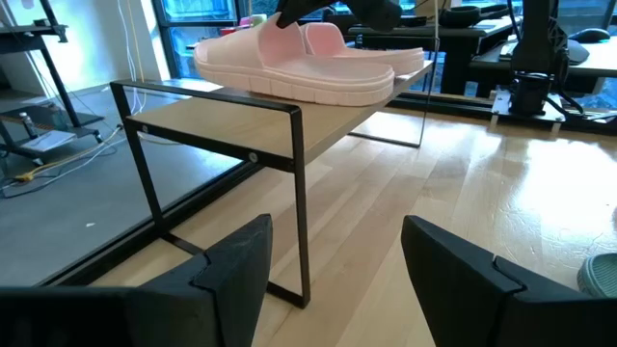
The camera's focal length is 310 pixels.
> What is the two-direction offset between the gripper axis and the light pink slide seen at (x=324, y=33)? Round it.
Right 0.01 meters, then up 0.09 meters
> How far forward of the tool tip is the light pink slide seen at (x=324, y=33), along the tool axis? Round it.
Approx. 0.36 meters
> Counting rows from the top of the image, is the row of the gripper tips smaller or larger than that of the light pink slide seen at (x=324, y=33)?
Larger
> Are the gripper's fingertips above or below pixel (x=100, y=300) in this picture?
Above
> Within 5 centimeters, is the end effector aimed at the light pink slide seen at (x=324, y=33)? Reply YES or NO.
NO
